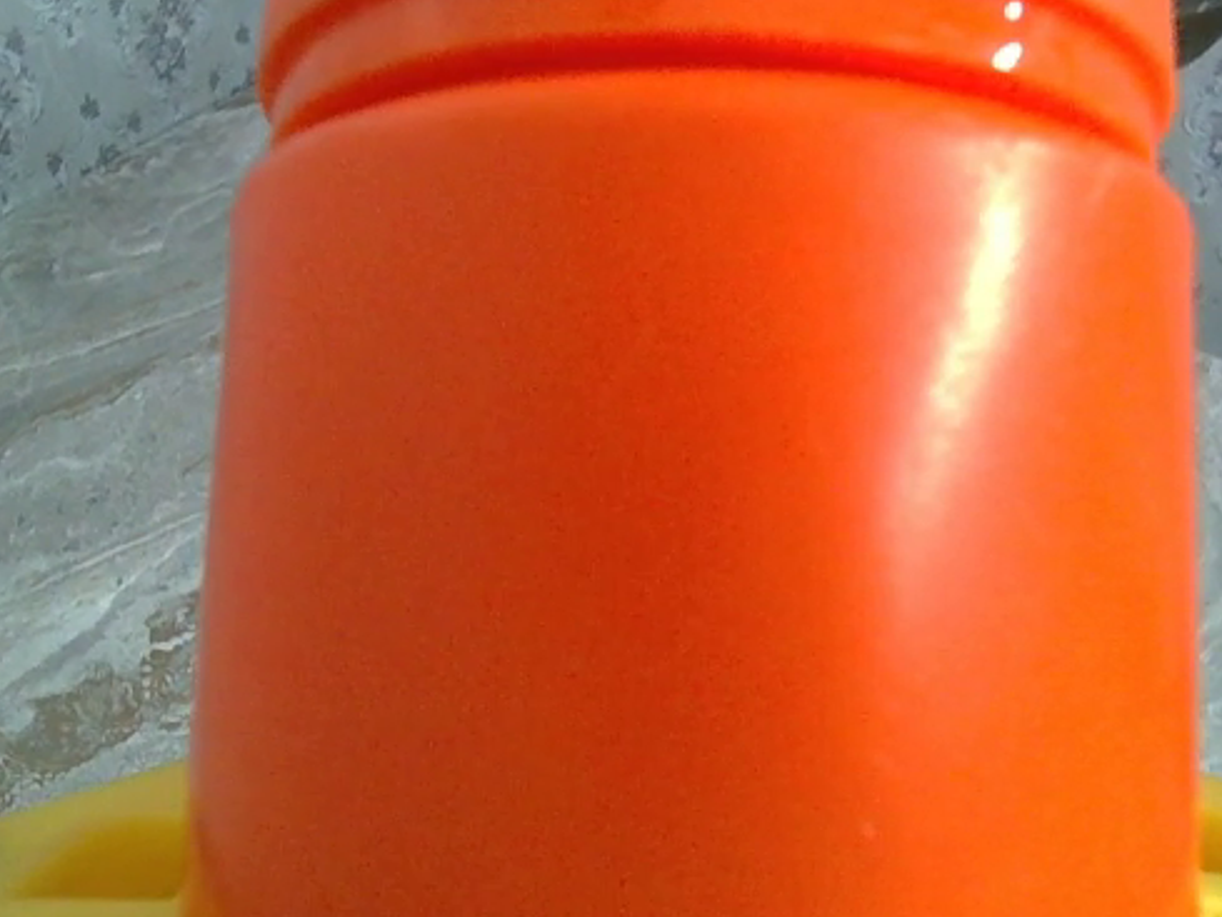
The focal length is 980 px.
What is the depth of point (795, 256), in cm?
4.5
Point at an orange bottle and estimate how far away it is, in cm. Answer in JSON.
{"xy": [698, 618], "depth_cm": 4.4}
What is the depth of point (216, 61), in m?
0.57
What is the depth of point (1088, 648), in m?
0.05
